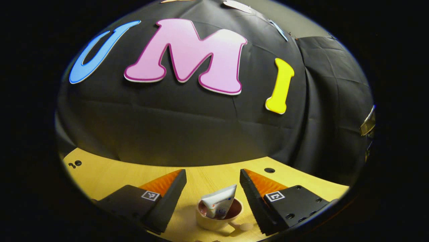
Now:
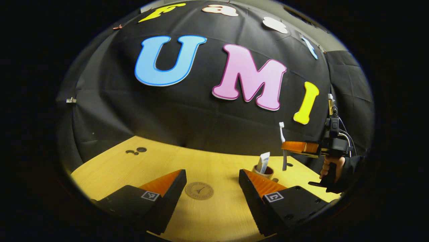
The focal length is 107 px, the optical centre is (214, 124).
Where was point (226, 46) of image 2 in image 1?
[160, 21]
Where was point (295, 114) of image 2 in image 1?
[267, 100]
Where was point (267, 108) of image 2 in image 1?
[221, 91]
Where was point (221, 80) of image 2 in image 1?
[139, 57]
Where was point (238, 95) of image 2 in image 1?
[165, 73]
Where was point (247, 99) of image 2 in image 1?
[182, 78]
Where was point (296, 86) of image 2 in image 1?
[264, 63]
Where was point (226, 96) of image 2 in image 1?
[145, 78]
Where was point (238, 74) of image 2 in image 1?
[168, 45]
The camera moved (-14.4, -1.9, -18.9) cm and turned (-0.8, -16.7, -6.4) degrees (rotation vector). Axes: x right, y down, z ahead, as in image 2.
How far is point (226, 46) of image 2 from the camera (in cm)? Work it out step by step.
Match in image 1: (160, 21)
Lens distortion: too large to triangulate
Estimated depth: about 37.5 cm
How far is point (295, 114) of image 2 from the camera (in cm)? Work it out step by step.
Match in image 1: (267, 100)
Lens distortion: too large to triangulate
Estimated depth: about 49.9 cm
